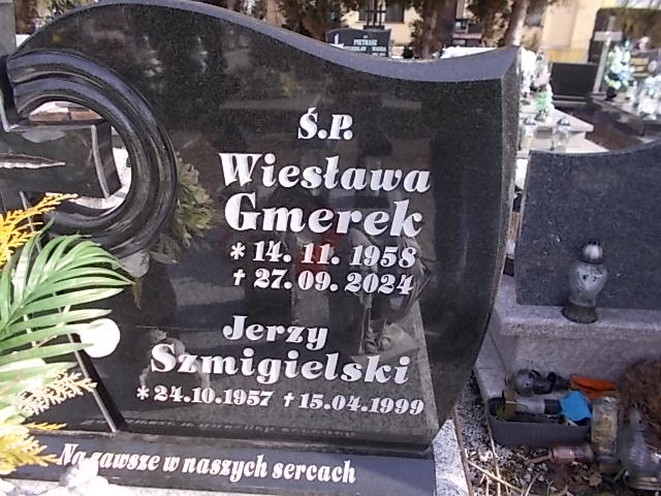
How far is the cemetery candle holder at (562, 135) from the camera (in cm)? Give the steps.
Edges: (564, 116), (558, 151)
Real span ≈ 27.1 cm
Span in the image = √((564 - 558)² + (151 - 116)²) = 36 px
Focal length ≈ 500 px
Depth = focal length × real span / span in the image = 500 × 27.1 / 36 = 376.4 cm
